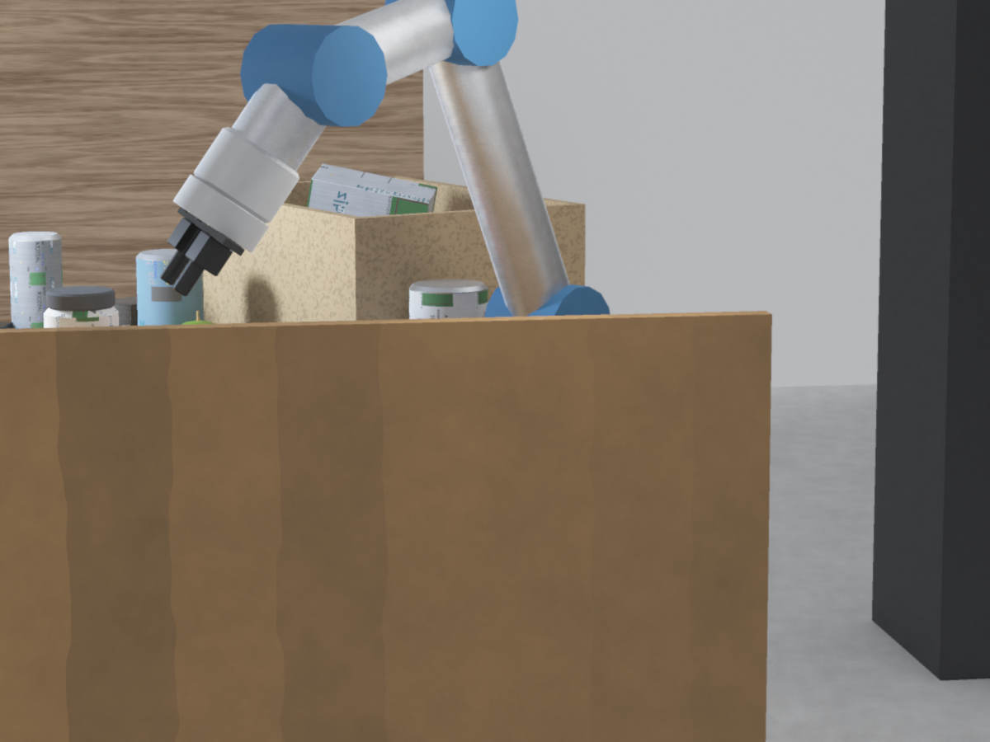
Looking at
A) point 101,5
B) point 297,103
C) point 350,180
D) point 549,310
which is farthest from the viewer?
point 101,5

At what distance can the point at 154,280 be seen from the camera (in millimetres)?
2552

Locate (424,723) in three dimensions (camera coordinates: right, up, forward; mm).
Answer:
(-57, -285, 2079)

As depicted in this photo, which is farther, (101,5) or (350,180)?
(101,5)

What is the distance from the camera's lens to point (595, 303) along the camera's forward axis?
2.262 m

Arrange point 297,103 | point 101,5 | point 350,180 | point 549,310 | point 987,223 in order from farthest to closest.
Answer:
point 987,223, point 101,5, point 350,180, point 549,310, point 297,103

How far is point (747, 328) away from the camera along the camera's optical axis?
206.6 cm

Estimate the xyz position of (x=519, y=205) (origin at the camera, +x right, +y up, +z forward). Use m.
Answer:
(0.021, 0.141, 2.202)

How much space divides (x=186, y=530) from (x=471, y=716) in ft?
0.913

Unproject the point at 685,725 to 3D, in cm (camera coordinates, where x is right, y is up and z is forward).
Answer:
(15.6, -29.1, 211.2)

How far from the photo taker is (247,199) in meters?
1.948

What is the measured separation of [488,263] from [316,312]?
0.574 feet

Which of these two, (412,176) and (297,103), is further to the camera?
(412,176)

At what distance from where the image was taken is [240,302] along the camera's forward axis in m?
2.659

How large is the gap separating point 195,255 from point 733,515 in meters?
0.489

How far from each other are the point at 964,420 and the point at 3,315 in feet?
5.211

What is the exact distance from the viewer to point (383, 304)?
96.78 inches

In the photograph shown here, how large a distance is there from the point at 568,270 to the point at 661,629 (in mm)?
564

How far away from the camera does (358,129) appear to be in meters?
4.075

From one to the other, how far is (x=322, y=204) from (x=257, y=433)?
659 millimetres

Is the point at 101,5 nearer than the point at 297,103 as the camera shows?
No

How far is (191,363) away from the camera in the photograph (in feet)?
6.578

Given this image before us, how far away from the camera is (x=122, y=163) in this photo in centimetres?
403.0
